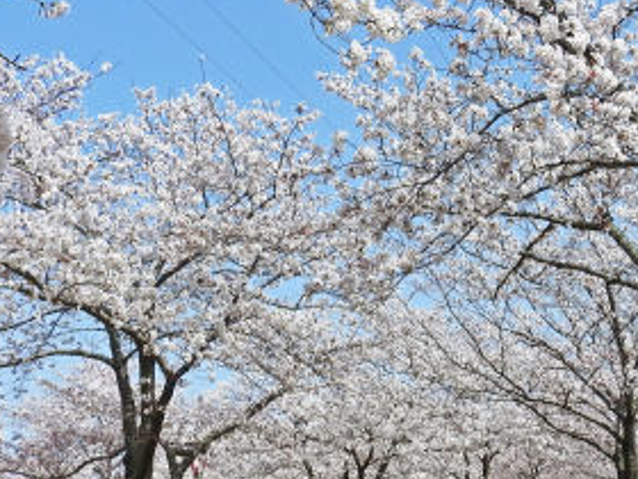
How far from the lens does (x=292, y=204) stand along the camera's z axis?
1141 centimetres

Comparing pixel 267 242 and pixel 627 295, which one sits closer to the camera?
pixel 267 242

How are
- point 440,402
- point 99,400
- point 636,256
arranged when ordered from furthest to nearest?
point 99,400
point 440,402
point 636,256

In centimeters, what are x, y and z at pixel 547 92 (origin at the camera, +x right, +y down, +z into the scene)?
(164, -106, 631)

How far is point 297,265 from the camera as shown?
11250 mm

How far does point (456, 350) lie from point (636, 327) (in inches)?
152

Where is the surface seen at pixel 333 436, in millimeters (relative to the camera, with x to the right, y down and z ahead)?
(328, 4252, 19105)

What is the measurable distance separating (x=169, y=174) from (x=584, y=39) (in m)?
7.36

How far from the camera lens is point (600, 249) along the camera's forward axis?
15.9 meters

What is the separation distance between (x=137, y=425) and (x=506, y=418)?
13.0 meters

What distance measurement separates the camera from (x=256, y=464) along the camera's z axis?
27.6 m

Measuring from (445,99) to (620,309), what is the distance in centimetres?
865

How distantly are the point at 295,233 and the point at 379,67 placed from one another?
4.01 metres

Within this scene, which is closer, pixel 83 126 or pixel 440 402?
pixel 83 126

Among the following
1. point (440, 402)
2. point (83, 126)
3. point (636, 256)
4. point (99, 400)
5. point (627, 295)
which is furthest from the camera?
point (99, 400)

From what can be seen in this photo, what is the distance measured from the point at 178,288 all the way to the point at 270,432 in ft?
20.0

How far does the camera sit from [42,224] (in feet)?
31.7

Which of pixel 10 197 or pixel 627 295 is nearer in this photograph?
pixel 10 197

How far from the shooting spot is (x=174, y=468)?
35.6 ft

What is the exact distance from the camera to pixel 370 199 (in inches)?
325

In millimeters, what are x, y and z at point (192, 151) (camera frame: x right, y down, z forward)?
(-1581, -1109, 12023)

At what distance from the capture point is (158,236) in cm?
1141

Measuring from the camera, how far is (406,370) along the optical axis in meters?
18.6
